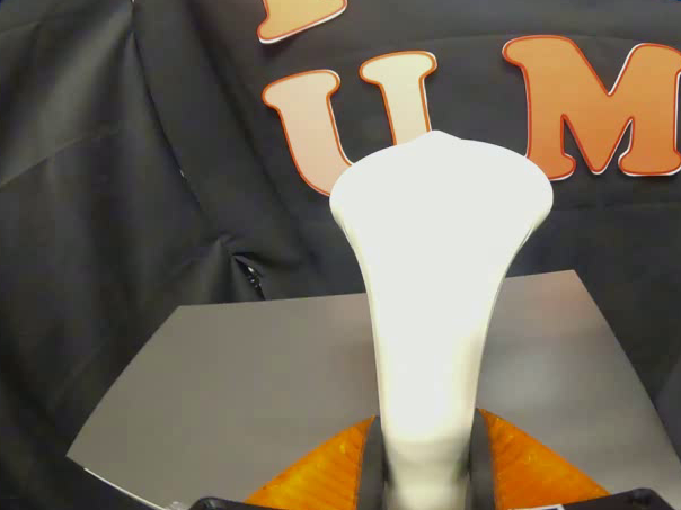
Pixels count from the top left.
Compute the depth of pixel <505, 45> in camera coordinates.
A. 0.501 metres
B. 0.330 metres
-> A
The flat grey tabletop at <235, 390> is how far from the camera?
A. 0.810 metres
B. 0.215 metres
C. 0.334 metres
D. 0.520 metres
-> C
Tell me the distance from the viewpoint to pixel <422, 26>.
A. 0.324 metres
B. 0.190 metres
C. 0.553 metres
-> C
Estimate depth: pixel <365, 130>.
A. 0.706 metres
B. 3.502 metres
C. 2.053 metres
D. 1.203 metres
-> A
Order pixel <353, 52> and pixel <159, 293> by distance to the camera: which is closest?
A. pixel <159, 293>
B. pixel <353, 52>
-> B
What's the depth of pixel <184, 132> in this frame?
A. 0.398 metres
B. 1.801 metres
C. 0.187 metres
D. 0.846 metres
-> D
